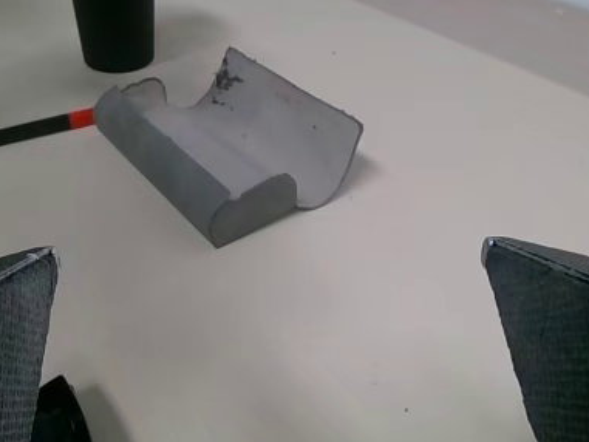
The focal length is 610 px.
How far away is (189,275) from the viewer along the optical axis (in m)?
0.302

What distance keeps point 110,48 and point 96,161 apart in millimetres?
137

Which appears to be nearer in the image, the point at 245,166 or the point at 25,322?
the point at 25,322

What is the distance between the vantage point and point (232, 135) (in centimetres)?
40.7

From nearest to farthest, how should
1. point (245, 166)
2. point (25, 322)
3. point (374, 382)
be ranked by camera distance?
point (25, 322) → point (374, 382) → point (245, 166)

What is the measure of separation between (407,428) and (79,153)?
0.266m

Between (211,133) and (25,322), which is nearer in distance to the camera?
(25,322)

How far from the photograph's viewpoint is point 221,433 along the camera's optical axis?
23.1 centimetres

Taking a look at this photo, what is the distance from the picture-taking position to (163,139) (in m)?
0.354

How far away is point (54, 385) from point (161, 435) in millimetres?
45

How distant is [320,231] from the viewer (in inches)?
13.33

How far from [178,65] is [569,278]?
1.541 feet

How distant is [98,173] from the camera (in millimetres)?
369

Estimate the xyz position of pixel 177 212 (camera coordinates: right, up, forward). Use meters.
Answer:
(-0.067, 0.005, 0.344)

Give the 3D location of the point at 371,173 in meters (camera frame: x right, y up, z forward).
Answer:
(0.047, 0.029, 0.389)

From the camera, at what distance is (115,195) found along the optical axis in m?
0.352

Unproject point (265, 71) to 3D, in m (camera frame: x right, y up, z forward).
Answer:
(-0.020, 0.101, 0.416)

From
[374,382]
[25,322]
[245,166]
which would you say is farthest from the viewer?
[245,166]

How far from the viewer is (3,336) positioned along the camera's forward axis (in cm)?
7.3

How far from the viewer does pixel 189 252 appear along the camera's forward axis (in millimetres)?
317

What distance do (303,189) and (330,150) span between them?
3.6 centimetres

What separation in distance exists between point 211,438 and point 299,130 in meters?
0.227
